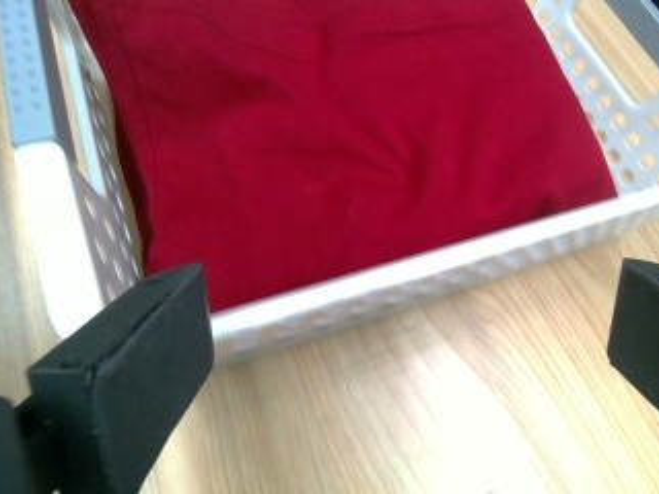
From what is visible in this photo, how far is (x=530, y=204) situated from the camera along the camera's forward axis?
198mm

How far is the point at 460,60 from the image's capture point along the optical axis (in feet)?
0.753

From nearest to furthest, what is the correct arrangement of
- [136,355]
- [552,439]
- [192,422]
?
[136,355] → [192,422] → [552,439]

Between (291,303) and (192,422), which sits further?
(192,422)

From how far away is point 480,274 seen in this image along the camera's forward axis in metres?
0.216

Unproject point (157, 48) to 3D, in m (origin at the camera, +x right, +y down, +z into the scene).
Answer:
(-0.068, -0.079, 0.183)

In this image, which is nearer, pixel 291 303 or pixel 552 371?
pixel 291 303

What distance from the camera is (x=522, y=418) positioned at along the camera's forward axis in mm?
203

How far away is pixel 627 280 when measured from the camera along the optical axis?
0.263 ft

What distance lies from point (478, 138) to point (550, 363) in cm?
11.9

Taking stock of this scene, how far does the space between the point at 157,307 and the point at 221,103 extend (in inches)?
5.49

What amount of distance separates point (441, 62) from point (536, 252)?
10.8 centimetres

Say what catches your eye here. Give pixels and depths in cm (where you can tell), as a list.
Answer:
- red cloth (344, 124): 20.3 cm
- basket wall (468, 264)

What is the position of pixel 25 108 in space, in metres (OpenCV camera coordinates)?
(-0.084, -0.039, 0.131)

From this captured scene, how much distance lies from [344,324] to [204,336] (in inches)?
4.62

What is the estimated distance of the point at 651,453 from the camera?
0.679 ft

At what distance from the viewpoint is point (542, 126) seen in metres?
0.217

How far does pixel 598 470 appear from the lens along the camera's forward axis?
19.9 cm
